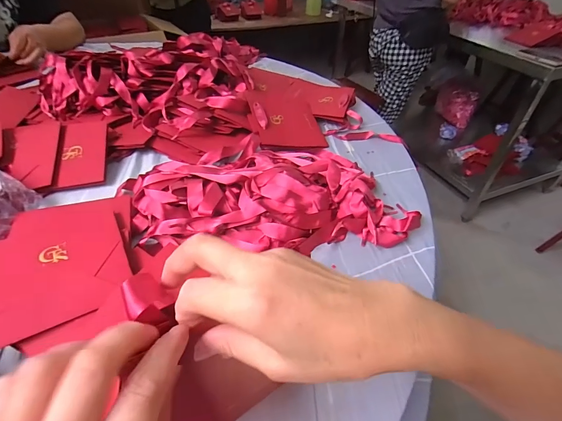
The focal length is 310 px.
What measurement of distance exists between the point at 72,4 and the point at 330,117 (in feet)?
5.67

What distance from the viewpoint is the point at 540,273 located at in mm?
1502

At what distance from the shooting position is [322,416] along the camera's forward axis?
0.27 meters

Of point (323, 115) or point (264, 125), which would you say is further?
point (323, 115)

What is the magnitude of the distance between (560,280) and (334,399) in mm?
1703

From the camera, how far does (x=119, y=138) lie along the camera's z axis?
1.857 ft

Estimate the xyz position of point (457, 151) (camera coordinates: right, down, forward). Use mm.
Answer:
(946, -318, 1685)

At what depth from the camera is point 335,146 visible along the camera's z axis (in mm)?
602

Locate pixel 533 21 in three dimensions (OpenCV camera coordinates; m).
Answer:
(1.145, -0.857, 1.422)

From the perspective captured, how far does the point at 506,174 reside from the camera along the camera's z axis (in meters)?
1.55

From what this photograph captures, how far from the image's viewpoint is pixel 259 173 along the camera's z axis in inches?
17.67

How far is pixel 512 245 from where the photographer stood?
1.61m

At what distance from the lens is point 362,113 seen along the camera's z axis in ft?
2.24

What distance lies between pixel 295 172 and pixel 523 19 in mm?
1668

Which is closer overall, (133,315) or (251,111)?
(133,315)

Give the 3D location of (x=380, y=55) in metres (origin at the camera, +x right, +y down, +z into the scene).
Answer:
(0.471, -0.739, 1.491)

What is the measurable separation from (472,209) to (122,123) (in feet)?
5.21

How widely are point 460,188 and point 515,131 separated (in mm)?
434

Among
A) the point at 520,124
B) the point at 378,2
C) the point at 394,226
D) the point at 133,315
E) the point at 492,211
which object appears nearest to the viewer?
the point at 133,315

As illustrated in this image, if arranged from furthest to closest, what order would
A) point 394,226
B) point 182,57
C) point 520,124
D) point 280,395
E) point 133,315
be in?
point 520,124 > point 182,57 > point 394,226 > point 280,395 > point 133,315

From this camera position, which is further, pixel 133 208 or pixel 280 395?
pixel 133 208

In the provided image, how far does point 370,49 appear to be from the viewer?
5.019 feet

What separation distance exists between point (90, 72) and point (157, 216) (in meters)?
0.39
